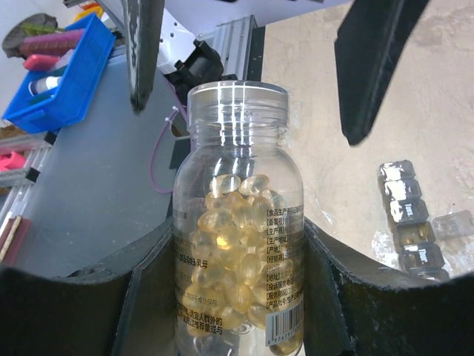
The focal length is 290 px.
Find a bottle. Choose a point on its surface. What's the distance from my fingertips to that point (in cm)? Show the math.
Where the fingertips would meet: pixel (240, 217), depth: about 14.9 cm
Bottle: pixel (238, 193), depth: about 9.4 cm
Forward = object depth - fingertip depth = 9.4 - 14.9 = -5.5 cm
Right of the fingertips: about 0.0 cm
Down from the fingertips: about -1.4 cm
Straight-line distance = sqrt(forward^2 + right^2 + down^2) = sqrt((-5.5)^2 + 0.0^2 + (-1.4)^2) = 5.7 cm
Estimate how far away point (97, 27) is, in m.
0.798
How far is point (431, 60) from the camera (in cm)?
46.8
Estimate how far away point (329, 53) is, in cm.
55.5
